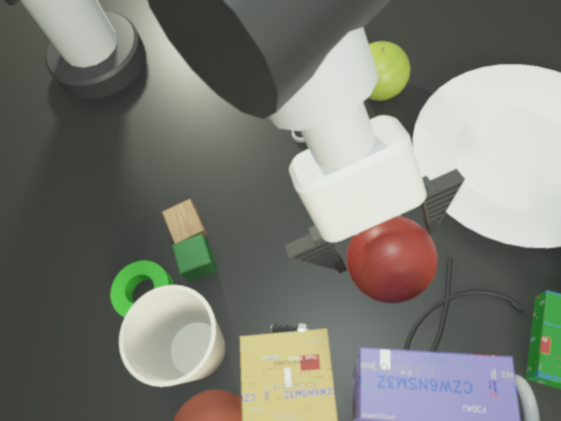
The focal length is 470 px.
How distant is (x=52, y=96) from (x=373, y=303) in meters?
0.501

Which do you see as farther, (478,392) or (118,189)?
(118,189)

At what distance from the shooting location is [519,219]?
47.6cm

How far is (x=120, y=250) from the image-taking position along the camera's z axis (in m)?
0.523

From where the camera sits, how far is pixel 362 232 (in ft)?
1.284

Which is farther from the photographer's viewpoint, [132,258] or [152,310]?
[132,258]

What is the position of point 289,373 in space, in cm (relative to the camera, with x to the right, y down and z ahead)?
(0.7, 11.7, 33.5)

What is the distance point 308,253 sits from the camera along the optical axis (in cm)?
37.9

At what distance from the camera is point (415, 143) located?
512 millimetres

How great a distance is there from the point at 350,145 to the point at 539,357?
26.8 centimetres

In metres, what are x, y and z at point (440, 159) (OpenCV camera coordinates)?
(0.176, -0.057, 0.513)

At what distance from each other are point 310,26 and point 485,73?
1.314ft

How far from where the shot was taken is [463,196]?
492 millimetres

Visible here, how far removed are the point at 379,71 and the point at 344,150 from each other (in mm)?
253

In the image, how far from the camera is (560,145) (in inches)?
20.11

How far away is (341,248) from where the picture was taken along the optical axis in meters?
0.495

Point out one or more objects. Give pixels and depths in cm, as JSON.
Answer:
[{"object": "cube", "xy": [195, 258], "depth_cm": 47.3}, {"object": "bolt", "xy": [288, 328], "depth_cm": 45.4}, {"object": "cup", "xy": [171, 338], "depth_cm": 46.7}, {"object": "block", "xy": [184, 222], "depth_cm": 50.8}]

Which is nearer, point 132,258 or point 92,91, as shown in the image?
point 132,258
